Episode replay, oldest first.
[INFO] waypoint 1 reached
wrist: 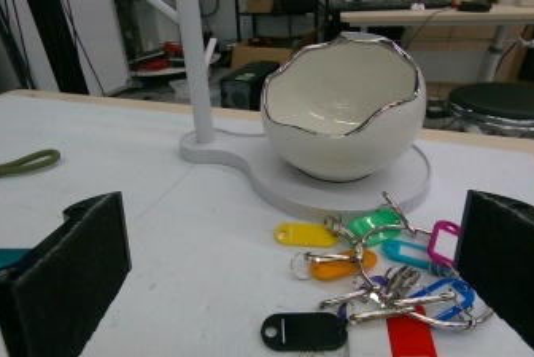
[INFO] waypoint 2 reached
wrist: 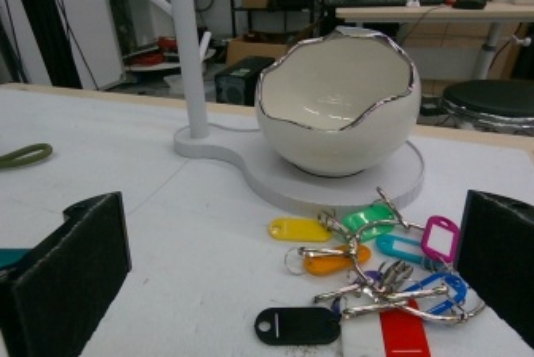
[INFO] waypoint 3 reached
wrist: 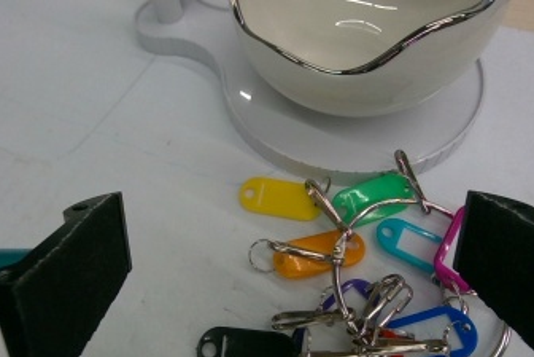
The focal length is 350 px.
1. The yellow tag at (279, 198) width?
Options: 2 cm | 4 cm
2 cm
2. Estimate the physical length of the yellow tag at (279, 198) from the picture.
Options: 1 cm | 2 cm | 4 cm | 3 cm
4 cm
